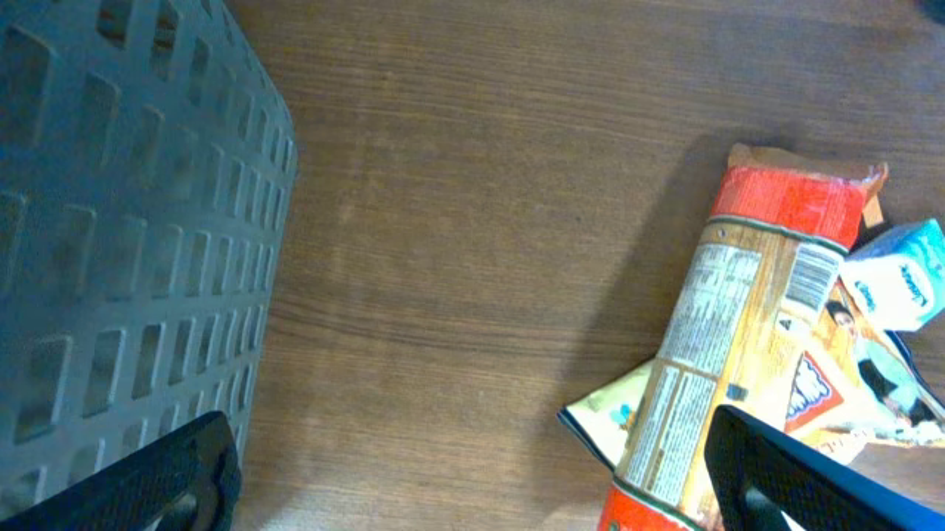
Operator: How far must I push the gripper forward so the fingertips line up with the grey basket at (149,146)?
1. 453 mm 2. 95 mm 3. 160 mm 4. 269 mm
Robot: 2
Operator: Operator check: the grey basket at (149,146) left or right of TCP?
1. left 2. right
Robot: 1
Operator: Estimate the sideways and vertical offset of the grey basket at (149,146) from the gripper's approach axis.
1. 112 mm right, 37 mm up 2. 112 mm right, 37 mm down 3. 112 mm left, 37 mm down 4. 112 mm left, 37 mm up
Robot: 4
